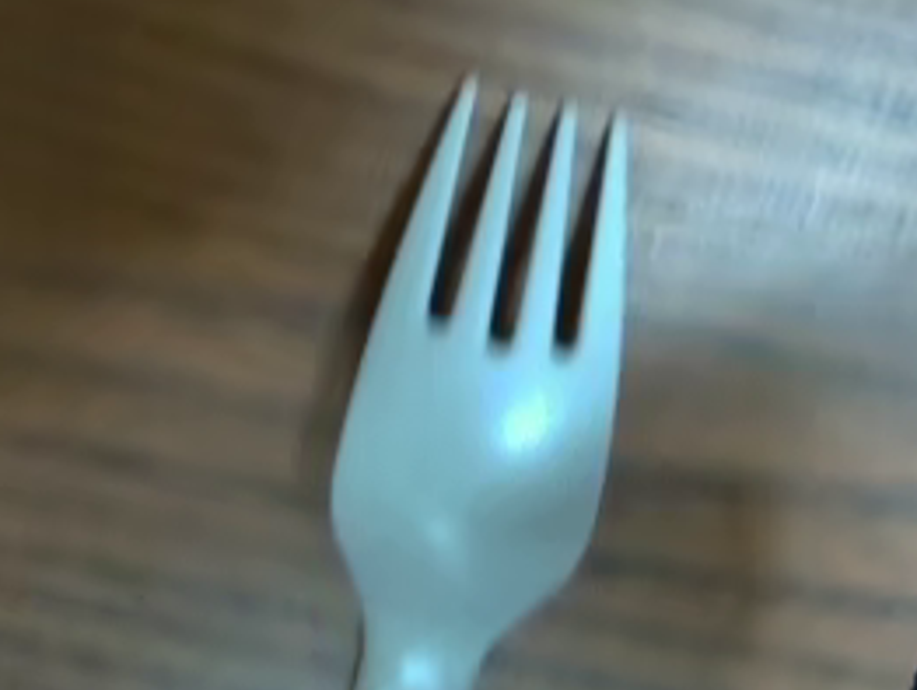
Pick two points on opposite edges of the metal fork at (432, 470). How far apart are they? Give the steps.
Actual size ≈ 2.7 cm
Edge pixels: (342, 450), (595, 507)
Apparent size = √((595 − 342)² + (507 − 450)²) = 259 px
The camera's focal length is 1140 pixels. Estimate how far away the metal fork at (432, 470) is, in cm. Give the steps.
Depth = focal length × actual size ÷ apparent size = 1140 × 2.7 ÷ 259 = 11.9 cm
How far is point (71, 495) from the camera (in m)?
0.126
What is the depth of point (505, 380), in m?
0.114
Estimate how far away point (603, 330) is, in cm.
11.6
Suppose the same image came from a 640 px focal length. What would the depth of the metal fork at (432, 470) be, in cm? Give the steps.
Depth = focal length × actual size ÷ apparent size = 640 × 2.7 ÷ 259 = 6.7 cm
